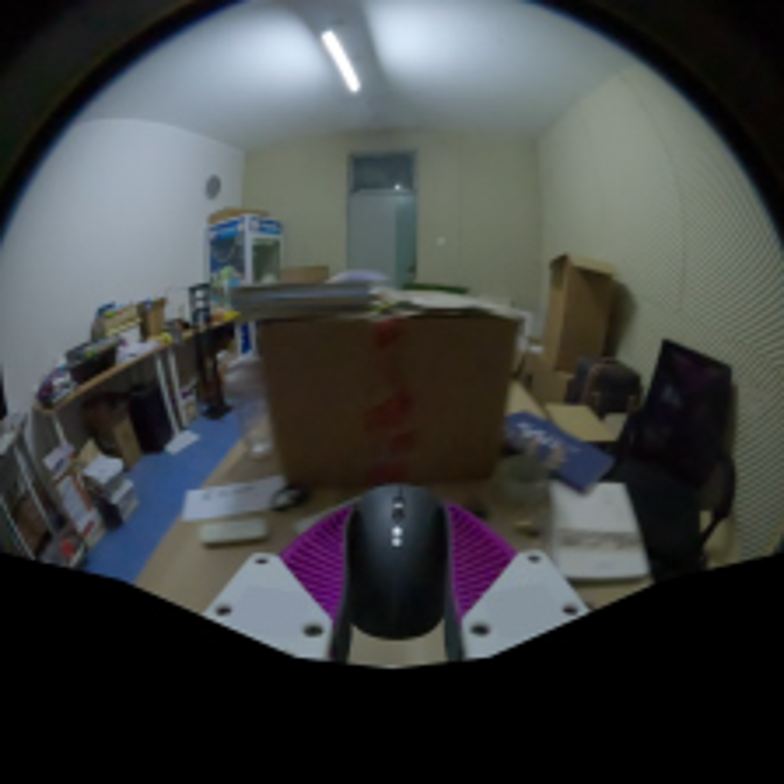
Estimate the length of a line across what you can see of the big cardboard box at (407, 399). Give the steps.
Real size ≈ 38.6 cm
Endpoints: (272, 404), (507, 397)
Apparent size = √((507 − 272)² + (404 − 397)²) = 235 px
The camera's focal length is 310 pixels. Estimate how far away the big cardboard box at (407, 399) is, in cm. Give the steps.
Depth = focal length × real size / apparent size = 310 × 38.6 / 235 = 50.9 cm
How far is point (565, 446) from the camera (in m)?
0.601
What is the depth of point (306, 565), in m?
0.097
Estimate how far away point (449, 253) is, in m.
3.348
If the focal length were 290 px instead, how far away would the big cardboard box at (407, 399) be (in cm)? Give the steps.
Depth = focal length × real size / apparent size = 290 × 38.6 / 235 = 47.6 cm
